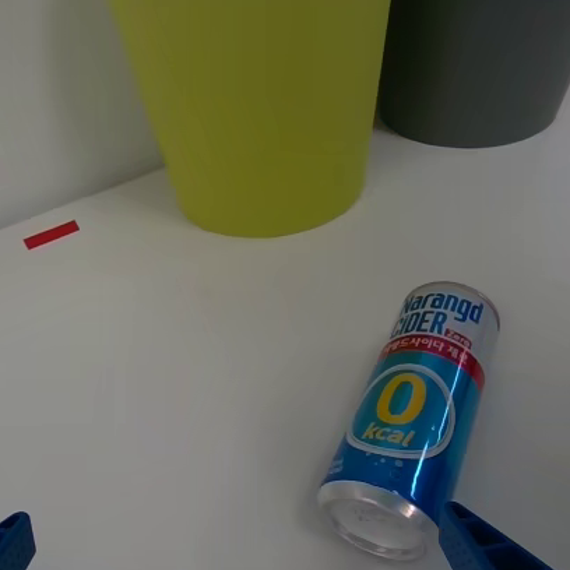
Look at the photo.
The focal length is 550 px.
Where in the image do you see the light green bin, and how far from the camera (in centimetres)? Answer: (252,64), 31.9 cm
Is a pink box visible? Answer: No.
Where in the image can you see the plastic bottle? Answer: Can't see any plastic bottle.
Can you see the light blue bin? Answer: No.
